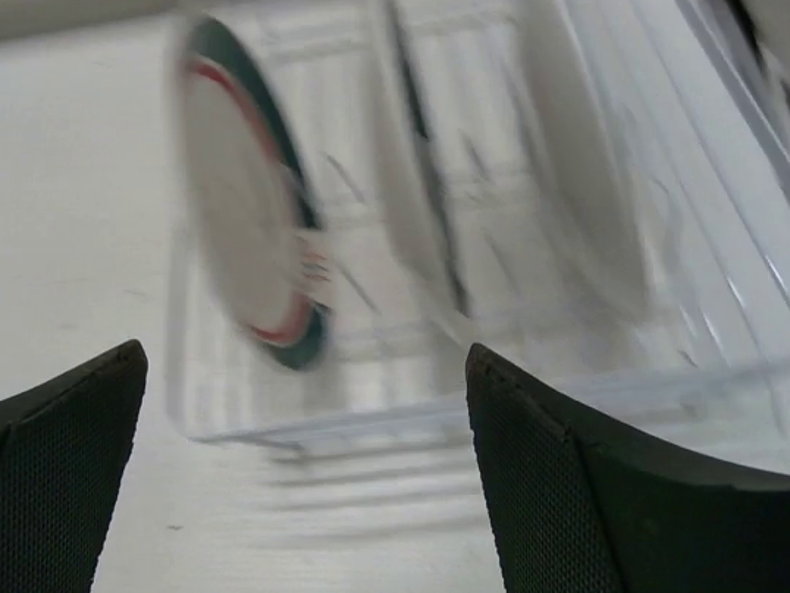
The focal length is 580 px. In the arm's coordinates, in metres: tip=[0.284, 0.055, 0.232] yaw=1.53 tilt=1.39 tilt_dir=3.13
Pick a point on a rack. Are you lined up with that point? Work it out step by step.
Rack: at (711, 357)
Spot straight below the gripper: (389, 497)
Gap right in the image ≈ 0.198 m
Gap up in the image ≈ 0.074 m
Image right, in the arm's axes = (cos(yaw), sin(yaw)) = (cos(1.53), sin(1.53)) = (0.041, 0.999)
Image up, in the arm's axes = (-sin(yaw), cos(yaw)) = (-0.999, 0.041)
Move = gap right * image right + gap up * image up = 0.198 * (0.041, 0.999) + 0.074 * (-0.999, 0.041) = (-0.066, 0.201) m
Goal = tip + move = (0.284, 0.055) + (-0.066, 0.201) = (0.218, 0.256) m
Length of the move = sqrt((-0.066)^2 + 0.201^2) = 0.212 m
Lined up (within 0.02 m)? 0.212 >= 0.02, so no
